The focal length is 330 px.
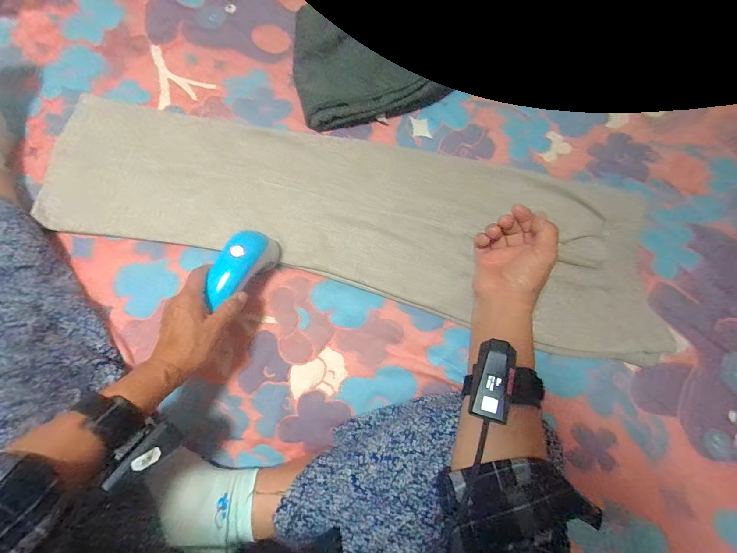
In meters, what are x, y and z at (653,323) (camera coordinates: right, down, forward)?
(0.369, 0.060, 0.428)

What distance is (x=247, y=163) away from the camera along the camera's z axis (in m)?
0.541

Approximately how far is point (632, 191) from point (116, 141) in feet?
2.699

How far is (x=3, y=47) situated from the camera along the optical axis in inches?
22.47

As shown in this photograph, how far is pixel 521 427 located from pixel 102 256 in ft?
2.008

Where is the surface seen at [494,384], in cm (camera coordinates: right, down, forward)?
(11.2, 9.6, 29.4)

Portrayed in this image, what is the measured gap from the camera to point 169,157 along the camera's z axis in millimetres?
542

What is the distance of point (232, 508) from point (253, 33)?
0.761 metres

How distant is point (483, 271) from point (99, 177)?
1.955ft

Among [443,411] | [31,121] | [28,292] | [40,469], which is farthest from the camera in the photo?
[31,121]

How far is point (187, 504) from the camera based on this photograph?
0.389 meters

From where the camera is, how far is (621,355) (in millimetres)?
441

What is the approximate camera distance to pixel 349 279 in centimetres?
49.6

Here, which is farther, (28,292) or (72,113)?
(72,113)

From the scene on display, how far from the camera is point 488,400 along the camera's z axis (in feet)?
0.960

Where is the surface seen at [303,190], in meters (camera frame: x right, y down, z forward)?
(-0.103, -0.137, 0.529)

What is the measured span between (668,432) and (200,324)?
0.621 m

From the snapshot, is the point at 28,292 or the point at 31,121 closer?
the point at 28,292

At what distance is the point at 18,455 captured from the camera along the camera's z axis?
0.258 meters

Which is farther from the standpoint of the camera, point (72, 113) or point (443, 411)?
point (72, 113)

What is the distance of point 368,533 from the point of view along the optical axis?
1.141 feet

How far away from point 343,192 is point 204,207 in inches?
8.75

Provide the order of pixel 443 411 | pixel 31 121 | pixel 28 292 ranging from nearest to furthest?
pixel 443 411 < pixel 28 292 < pixel 31 121
